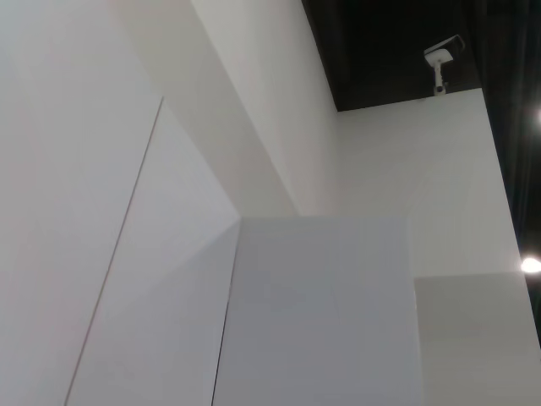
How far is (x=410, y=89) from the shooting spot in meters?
2.581

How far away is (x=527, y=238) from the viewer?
432.2 centimetres

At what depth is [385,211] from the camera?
88.57 inches

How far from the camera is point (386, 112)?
8.508ft

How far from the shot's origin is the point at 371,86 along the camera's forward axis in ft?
8.469

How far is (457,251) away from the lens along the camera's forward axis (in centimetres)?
204.5

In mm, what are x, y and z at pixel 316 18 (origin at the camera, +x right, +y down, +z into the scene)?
(231, -840, 2323)

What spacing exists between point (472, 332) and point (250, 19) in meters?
1.315

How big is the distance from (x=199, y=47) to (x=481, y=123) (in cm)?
164.9

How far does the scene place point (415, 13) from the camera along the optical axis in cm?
230.8

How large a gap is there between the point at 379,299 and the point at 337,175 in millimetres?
1447

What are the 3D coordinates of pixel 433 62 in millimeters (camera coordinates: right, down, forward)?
(798, -680, 2463)

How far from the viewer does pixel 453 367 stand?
180.5 cm

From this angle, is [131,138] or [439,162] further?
[439,162]

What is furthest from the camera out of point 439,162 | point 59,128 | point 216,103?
point 439,162

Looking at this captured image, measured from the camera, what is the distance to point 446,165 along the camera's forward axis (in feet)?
7.555

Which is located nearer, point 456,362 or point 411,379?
point 411,379

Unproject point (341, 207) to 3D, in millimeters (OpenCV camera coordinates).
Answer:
(348, 10, 2324)

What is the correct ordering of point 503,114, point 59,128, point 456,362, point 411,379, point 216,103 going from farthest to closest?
point 503,114
point 456,362
point 216,103
point 411,379
point 59,128

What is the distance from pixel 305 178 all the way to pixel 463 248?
0.699m

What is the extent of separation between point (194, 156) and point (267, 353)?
415 millimetres

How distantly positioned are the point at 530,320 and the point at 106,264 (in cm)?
161.7
